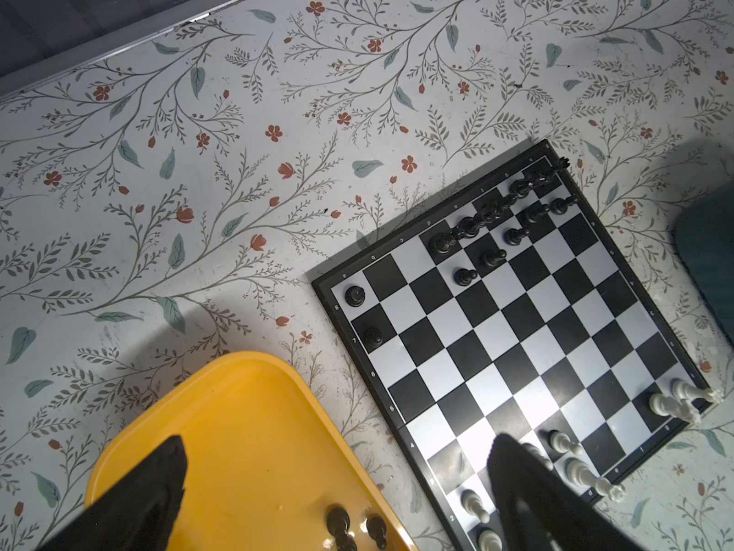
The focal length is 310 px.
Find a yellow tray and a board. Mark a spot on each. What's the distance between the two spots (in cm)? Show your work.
Yellow tray: at (274, 465), depth ≈ 26.9 cm
Board: at (531, 352), depth ≈ 28.6 cm
Offset across the image ≈ 25.0 cm
Depth offset = 28.6 - 26.9 = 1.7 cm
Total distance = √(offset across the image² + depth offset²) = √(25.0² + 1.7²) = 25.1 cm
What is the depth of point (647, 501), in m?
0.290
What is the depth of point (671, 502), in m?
0.291
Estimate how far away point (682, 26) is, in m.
0.372
